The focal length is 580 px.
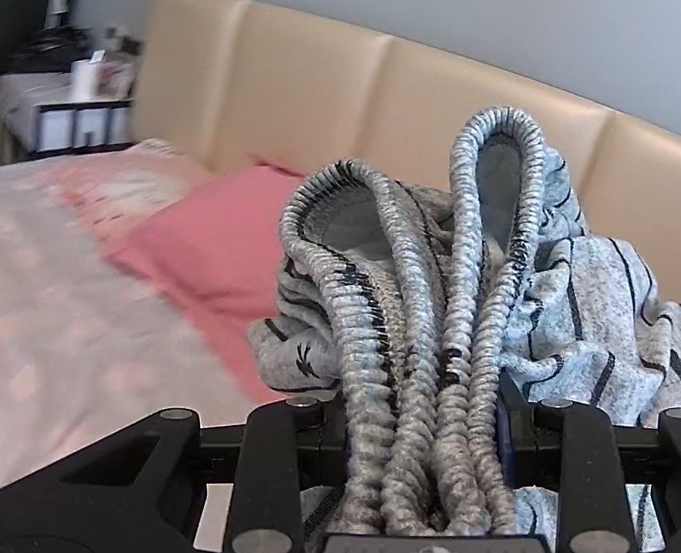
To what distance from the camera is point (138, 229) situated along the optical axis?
1068 mm

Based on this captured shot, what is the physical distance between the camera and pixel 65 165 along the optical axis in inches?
54.30

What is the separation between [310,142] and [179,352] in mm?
539

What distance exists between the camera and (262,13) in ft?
4.017

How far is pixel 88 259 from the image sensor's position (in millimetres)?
1068

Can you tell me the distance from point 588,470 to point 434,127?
0.979m

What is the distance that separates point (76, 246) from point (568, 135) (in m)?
0.954

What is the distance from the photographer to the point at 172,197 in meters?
1.211

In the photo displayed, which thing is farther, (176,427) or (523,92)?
(523,92)

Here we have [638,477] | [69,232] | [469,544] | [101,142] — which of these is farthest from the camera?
[101,142]

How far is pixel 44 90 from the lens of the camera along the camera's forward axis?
5.261 ft

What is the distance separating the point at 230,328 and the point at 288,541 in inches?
35.00

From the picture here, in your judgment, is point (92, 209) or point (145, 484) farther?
point (92, 209)

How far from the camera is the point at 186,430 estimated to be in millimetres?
94

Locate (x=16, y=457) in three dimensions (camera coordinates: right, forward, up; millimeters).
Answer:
(-412, 613, -226)

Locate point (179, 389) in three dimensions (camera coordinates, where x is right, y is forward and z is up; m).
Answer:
(-0.239, 0.814, -0.165)

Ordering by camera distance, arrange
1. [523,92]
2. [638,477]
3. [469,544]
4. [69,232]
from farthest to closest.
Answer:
[69,232], [523,92], [638,477], [469,544]

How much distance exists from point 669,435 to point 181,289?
98.8cm

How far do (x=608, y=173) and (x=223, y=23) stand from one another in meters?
0.988

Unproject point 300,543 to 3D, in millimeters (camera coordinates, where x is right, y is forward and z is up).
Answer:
(-6, 65, -32)

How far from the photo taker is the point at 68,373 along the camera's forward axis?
777 mm

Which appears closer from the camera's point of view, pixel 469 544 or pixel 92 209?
pixel 469 544

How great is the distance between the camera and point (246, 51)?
1.277 meters
